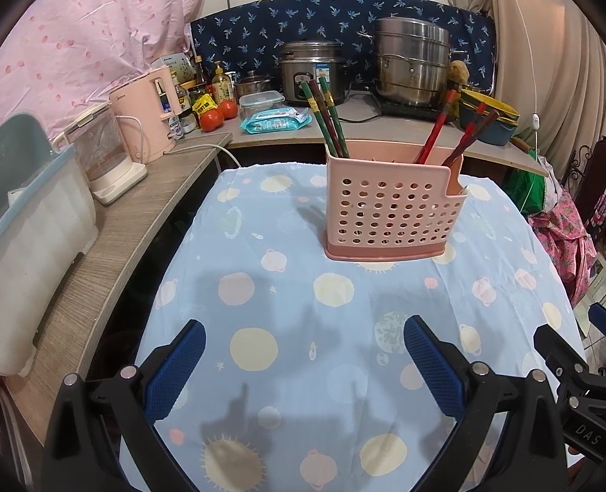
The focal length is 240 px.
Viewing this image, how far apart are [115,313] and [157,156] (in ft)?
1.524

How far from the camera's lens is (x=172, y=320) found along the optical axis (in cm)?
27.1

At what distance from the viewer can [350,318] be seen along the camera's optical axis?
0.267 metres

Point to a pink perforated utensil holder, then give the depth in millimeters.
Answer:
[393,212], 269 millimeters

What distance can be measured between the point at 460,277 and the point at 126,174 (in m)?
0.701

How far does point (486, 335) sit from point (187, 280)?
407 millimetres

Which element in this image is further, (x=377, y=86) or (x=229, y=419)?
(x=377, y=86)

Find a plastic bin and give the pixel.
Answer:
(29, 228)

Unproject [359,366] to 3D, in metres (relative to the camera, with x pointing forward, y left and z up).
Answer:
(0.228, -0.060, -0.126)

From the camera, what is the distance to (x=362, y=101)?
843 millimetres

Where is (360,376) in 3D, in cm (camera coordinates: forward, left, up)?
(22.0, -5.9, -13.4)

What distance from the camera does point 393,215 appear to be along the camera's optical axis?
27.6 centimetres

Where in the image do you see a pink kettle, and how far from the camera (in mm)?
(144, 110), 451 mm

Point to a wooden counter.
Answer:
(115, 244)

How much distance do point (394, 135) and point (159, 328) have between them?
683 mm

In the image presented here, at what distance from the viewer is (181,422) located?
0.605 ft

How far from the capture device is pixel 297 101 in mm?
771

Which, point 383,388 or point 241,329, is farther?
point 241,329

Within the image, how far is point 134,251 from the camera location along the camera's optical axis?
0.998ft

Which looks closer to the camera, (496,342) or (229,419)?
(229,419)

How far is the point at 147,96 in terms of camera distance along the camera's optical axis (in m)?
0.437

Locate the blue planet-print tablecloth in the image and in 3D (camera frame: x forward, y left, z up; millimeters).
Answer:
(294,307), at (280, 10, -72)
